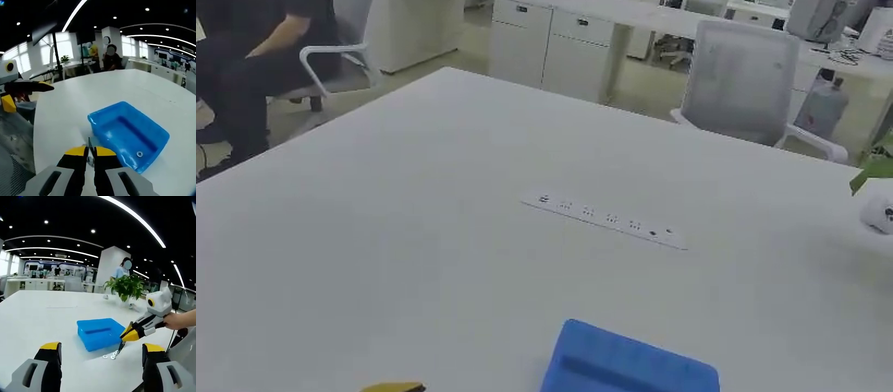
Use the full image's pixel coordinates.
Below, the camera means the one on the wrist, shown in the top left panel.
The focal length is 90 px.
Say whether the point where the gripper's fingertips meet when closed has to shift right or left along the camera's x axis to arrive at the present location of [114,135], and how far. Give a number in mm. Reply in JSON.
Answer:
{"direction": "right", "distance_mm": 51}

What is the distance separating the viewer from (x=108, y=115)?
0.770ft

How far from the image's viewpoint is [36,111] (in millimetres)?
303

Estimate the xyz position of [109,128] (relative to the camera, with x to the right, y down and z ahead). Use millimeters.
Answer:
(32, 82, 225)

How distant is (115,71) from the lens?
869 millimetres

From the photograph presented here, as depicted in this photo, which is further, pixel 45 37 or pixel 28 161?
pixel 45 37

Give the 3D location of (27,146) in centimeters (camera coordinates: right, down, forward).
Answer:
(-20.7, 14.1, 16.1)

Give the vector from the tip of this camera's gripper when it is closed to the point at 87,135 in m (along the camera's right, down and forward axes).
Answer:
(-0.020, 0.026, 0.087)

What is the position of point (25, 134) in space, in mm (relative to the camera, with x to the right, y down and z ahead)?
(-228, 113, 180)

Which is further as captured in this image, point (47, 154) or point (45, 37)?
point (45, 37)

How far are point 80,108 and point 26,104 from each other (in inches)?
24.83

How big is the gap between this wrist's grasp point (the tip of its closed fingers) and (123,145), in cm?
9.7

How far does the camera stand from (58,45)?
3273 millimetres

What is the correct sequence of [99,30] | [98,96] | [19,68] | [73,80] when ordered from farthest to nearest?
[99,30] → [19,68] → [73,80] → [98,96]

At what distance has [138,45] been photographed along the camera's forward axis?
4769 mm

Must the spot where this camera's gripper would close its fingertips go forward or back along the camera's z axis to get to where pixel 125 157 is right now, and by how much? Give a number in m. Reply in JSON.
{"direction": "forward", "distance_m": 0.027}

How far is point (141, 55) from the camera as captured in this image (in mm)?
5164

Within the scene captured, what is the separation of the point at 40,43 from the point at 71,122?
14.834 ft

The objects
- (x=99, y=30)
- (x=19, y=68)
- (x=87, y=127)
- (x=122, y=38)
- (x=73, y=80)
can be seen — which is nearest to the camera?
(x=87, y=127)

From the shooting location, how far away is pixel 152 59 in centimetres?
539.8

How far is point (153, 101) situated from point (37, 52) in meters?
4.573

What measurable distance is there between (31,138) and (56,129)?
0.099 metres

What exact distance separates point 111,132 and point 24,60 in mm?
4694

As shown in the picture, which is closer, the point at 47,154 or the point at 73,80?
the point at 47,154

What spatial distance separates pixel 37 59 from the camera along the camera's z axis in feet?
10.003

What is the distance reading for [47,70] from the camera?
0.662 meters

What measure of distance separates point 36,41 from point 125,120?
1116 mm
